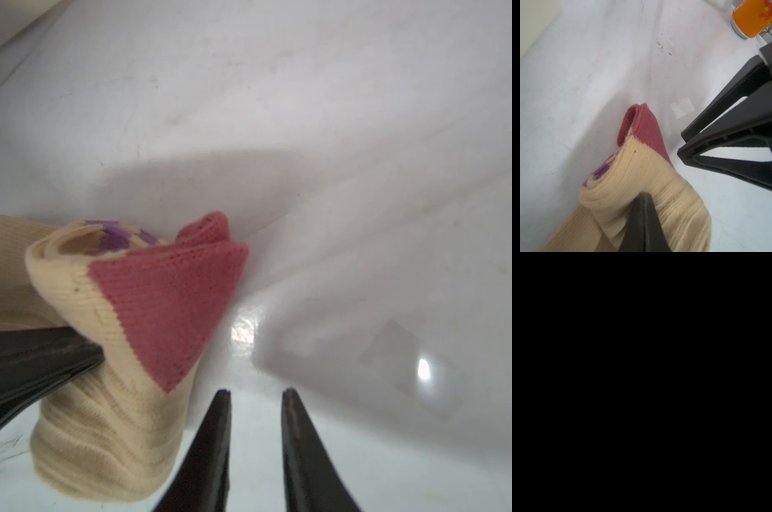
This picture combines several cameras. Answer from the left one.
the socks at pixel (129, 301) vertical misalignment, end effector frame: up 0.042 m
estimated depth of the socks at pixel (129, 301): 0.073 m
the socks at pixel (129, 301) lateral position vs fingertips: left 0.031 m
